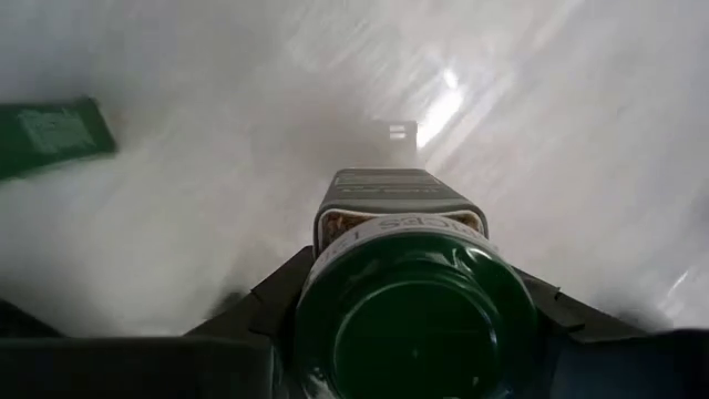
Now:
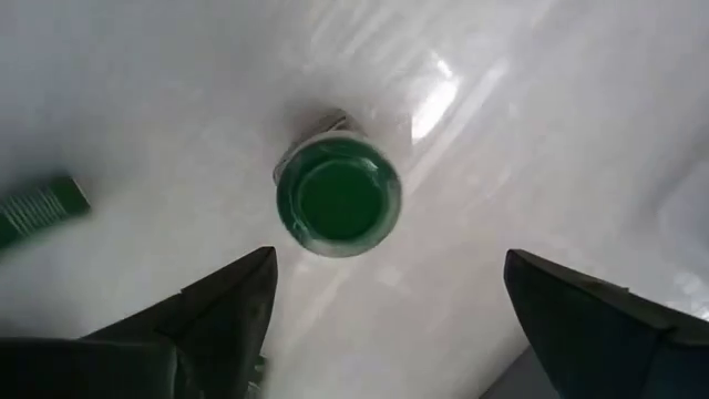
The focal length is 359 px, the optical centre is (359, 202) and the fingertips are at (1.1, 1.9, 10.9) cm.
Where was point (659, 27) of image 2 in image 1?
out of view
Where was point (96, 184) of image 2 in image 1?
[122, 116]
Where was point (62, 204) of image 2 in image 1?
[89, 132]
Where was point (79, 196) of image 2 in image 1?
[103, 128]
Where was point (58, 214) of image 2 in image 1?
[84, 143]
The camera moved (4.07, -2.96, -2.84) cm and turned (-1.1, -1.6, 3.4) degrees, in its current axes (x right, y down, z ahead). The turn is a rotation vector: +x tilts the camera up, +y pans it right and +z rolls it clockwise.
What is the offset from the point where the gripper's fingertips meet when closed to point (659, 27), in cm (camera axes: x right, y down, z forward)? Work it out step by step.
Match in image 1: out of view, so can't triangulate
Depth by eye ≈ 22.4 cm
Right of the camera ≈ 19.0 cm
Down from the camera ≈ -11.0 cm
From the fingertips = (right, down, depth) - fingertips = (19.0, -11.0, 22.4) - (1.1, 1.9, 10.9) = (17.9, -12.9, 11.5) cm
Is that point where the fingertips would close? no
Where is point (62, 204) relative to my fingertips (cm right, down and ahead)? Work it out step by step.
Match in image 1: (89, 132)
Lens distortion: small
With the camera's turn undone = (89, 132) rotated by (1.1, 1.6, -3.4) degrees = (100, 142)
Disparity in y = 142 - 204 = -62 px
Pixels from centre = 142 - 202 = -60 px
Depth = (focal length · move down - pixels from centre · move ahead) / disparity = (359 · (-2.96) - (-60) · (-2.84)) / (-62) = (-1062.64 - 170.4) / (-62) = -1233.04 / (-62) = 19.9 cm
Right of the camera ≈ -16.7 cm
Down from the camera ≈ 0.1 cm
From the fingertips = (right, down, depth) - fingertips = (-16.7, 0.1, 19.9) - (1.1, 1.9, 10.9) = (-17.8, -1.8, 9.0) cm
Is that point where the fingertips would close? no
